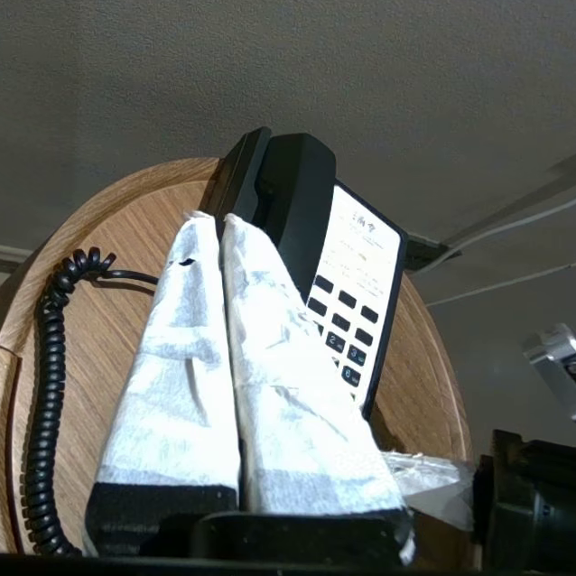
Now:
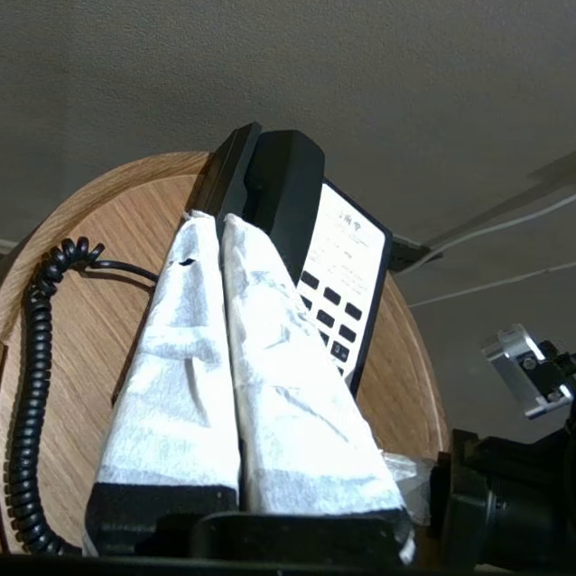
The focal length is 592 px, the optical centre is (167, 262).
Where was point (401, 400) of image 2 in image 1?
[421, 402]
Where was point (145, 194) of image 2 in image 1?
[156, 202]
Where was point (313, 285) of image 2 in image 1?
[327, 289]
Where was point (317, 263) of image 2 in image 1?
[331, 266]
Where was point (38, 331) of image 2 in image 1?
[51, 343]
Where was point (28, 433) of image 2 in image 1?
[43, 445]
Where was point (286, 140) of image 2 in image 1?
[296, 143]
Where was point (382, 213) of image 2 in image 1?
[396, 213]
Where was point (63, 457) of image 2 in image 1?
[79, 468]
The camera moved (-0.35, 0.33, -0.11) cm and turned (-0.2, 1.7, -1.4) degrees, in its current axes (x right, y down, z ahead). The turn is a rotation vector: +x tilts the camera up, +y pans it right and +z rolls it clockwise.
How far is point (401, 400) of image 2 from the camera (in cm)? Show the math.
Same point in image 1: (421, 402)
Lens distortion: small
With the camera's turn undone = (421, 402) rotated by (0.2, -1.7, 1.4) degrees = (397, 404)
Shift in x = 397 - 401 = -4 px, too small to triangulate
Estimated depth ≈ 50.1 cm
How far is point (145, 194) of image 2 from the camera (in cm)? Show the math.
Same point in image 1: (156, 202)
Lens distortion: small
With the camera's turn undone = (156, 202) rotated by (0.2, -1.7, 1.4) degrees = (140, 199)
Shift in x = 140 - 145 = -5 px, too small to triangulate
Estimated depth ≈ 41.2 cm
